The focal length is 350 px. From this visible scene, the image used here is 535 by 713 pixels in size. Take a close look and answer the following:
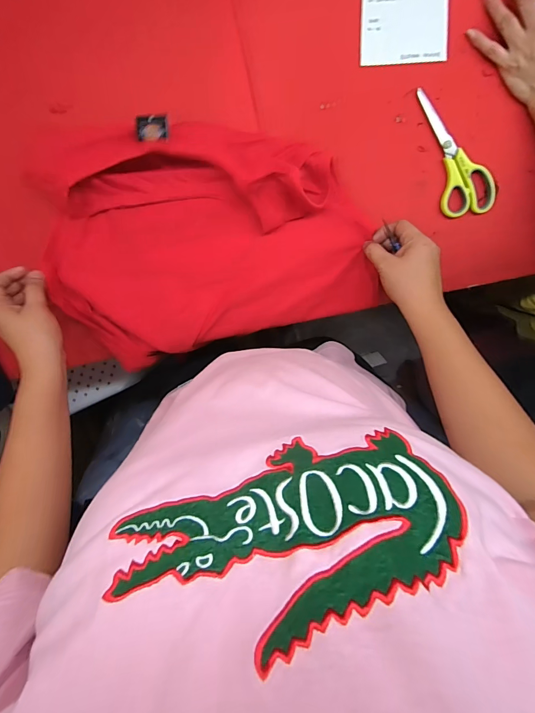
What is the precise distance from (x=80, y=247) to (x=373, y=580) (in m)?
0.50

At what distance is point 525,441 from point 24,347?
55.2cm

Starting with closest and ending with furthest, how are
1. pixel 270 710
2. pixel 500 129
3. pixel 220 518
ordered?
pixel 270 710 → pixel 220 518 → pixel 500 129

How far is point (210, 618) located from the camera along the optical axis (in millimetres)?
193

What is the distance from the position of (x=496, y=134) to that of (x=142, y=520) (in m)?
0.61

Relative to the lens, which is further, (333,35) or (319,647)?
(333,35)

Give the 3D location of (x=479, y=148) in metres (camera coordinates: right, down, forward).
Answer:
(0.292, -0.298, 0.471)

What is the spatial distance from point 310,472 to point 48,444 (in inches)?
11.96

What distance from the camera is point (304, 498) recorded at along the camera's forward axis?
230 mm

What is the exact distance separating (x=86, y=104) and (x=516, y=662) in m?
0.63

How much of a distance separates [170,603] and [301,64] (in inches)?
22.10

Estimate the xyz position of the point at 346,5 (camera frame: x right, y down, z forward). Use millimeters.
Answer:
(102, -457, 389)

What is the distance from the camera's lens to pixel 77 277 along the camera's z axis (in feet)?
1.56

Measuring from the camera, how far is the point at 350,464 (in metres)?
0.24

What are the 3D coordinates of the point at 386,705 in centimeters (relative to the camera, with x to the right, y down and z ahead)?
(4.4, 13.1, 16.5)

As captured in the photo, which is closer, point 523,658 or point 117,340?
point 523,658

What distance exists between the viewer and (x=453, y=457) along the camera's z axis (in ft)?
0.89

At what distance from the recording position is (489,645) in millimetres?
181

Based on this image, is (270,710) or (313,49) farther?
(313,49)

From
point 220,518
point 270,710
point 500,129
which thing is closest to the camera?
point 270,710

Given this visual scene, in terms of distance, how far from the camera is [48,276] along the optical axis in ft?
1.50

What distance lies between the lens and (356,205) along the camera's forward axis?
18.79 inches

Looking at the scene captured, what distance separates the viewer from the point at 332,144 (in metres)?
0.45
